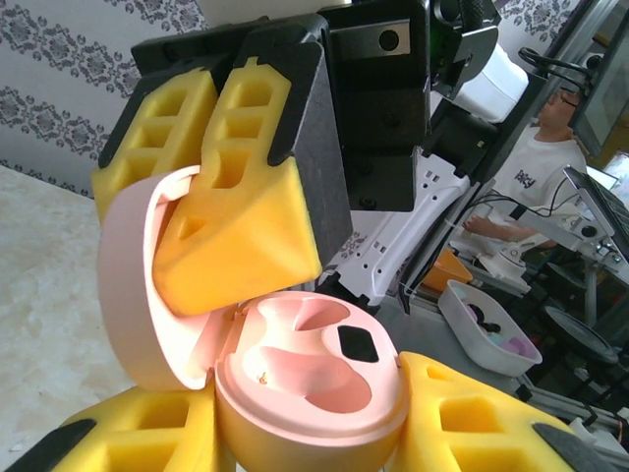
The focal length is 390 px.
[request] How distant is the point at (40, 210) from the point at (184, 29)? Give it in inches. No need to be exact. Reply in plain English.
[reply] Best guess: 15 in.
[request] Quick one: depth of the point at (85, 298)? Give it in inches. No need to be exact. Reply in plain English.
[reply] Roughly 19 in.
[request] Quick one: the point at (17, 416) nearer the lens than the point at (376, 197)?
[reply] no
